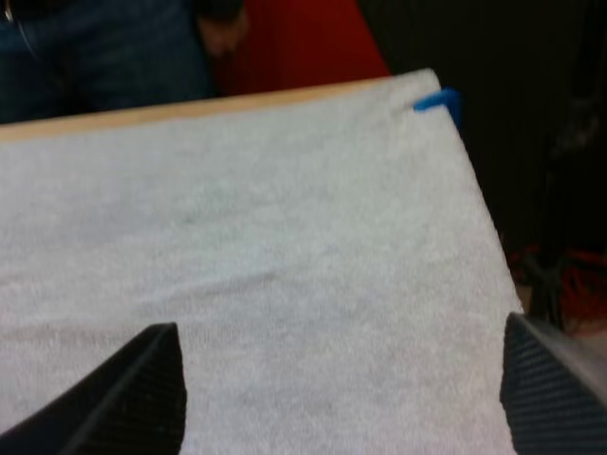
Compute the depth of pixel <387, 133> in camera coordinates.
approx. 26.0 inches

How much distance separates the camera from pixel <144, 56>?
approx. 29.5 inches

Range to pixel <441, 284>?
approx. 19.5 inches

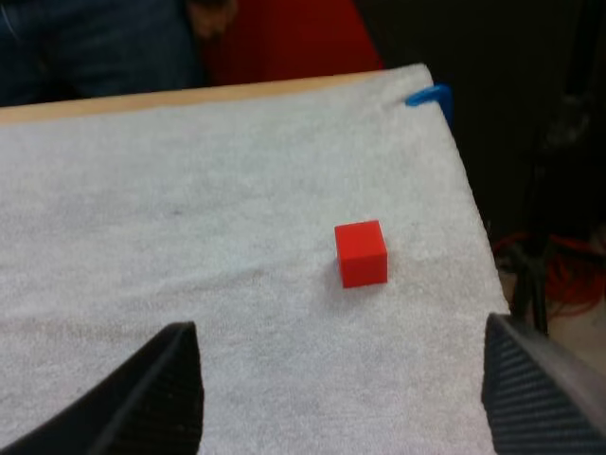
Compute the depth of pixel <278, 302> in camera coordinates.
approx. 19.6 inches

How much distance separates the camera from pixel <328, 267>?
approx. 20.5 inches

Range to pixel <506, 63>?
approx. 36.9 inches

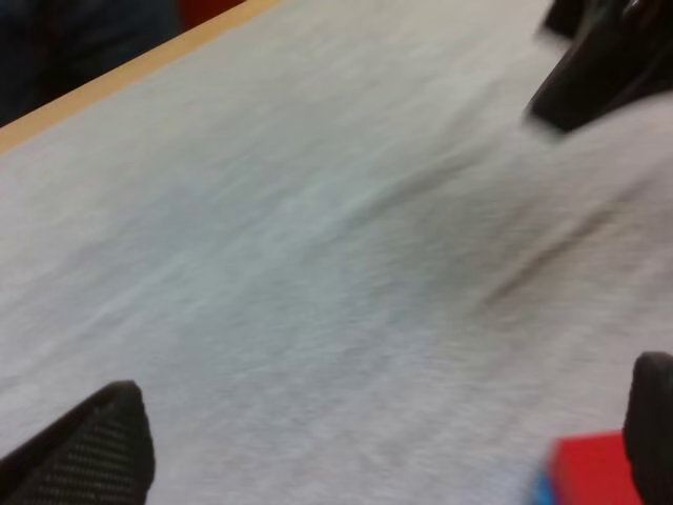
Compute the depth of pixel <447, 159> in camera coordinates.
approx. 18.6 inches

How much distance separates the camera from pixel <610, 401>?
approx. 13.8 inches

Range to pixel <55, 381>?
approx. 14.8 inches

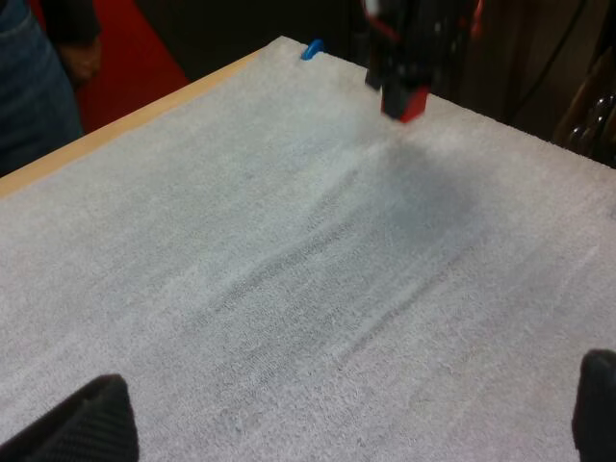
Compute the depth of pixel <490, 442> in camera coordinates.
approx. 14.6 inches

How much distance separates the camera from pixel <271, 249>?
approx. 19.3 inches

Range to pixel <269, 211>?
approx. 20.5 inches

